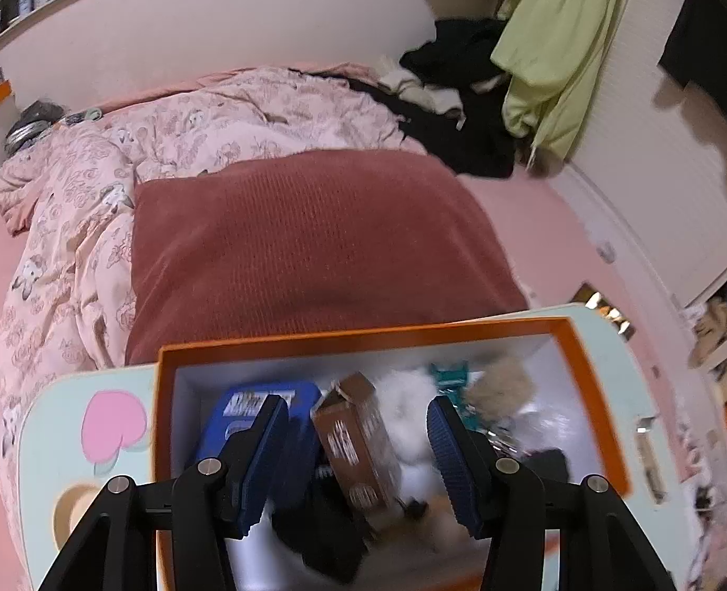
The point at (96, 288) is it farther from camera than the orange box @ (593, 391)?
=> Yes
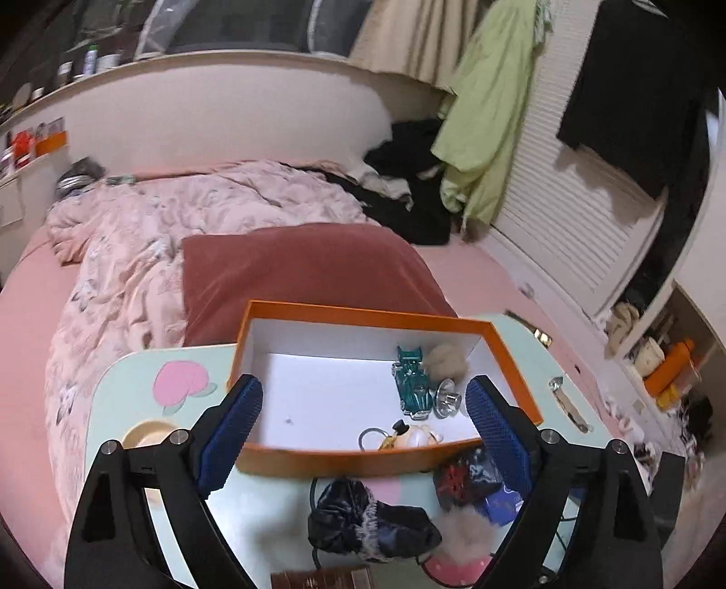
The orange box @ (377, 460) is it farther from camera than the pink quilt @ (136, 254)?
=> No
